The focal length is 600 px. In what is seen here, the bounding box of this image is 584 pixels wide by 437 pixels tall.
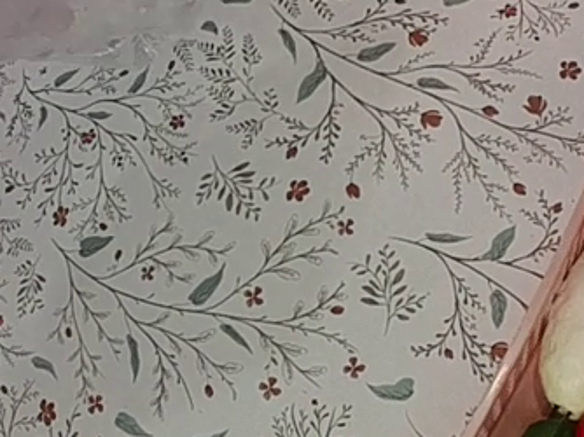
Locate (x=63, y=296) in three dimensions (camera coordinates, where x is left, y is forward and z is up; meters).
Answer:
(0.178, 0.442, -0.062)

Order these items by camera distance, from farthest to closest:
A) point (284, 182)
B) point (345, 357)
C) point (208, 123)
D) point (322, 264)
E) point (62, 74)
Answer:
1. point (62, 74)
2. point (208, 123)
3. point (284, 182)
4. point (322, 264)
5. point (345, 357)

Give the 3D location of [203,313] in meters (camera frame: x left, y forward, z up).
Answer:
(0.060, 0.399, -0.065)

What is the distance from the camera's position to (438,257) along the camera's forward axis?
36.3cm

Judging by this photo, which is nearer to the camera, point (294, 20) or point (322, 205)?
point (322, 205)

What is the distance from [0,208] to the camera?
1.652 ft

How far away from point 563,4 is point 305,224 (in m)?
0.260

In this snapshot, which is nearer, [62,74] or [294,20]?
[294,20]

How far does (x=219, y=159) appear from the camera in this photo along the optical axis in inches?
17.49

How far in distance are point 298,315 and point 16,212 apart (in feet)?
0.932

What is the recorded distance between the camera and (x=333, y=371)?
356mm

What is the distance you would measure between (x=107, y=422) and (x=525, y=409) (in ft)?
0.899

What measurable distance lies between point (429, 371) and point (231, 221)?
17.3 cm

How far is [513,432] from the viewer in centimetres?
30.5

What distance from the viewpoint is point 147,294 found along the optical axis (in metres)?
0.418

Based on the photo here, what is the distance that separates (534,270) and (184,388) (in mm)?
236

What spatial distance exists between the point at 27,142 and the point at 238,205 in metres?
0.246

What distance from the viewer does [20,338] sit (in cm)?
44.0

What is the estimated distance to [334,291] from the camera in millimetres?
376

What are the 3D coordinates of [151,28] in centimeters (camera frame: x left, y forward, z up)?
(13.2, 53.1, 17.8)

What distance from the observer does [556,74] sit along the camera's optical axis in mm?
384

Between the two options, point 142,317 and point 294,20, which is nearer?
point 142,317

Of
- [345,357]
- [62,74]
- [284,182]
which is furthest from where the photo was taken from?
[62,74]
